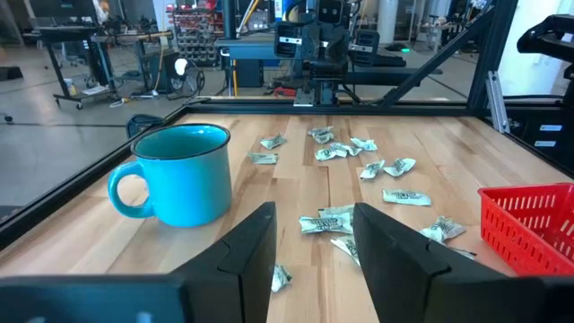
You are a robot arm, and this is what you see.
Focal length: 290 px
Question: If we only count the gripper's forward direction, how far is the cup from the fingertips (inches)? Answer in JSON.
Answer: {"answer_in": 7}

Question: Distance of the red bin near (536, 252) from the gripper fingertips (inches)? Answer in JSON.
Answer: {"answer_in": 10}

